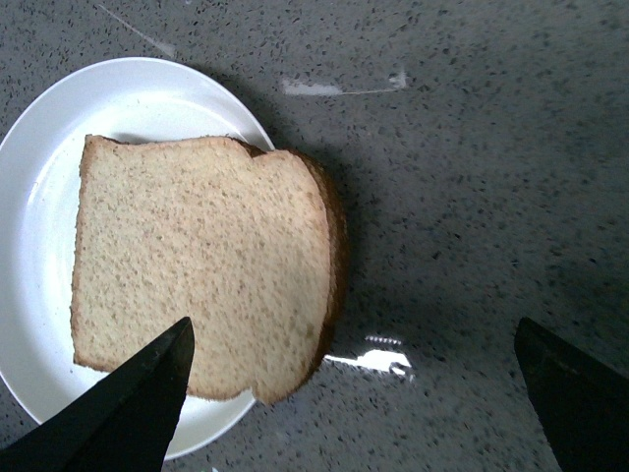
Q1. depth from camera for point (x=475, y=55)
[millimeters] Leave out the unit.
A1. 154

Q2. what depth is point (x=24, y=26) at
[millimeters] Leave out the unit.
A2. 228

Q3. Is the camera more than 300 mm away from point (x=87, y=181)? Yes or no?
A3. No

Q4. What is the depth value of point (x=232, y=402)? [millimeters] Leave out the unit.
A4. 163

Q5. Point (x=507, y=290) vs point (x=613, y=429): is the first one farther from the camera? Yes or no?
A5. Yes

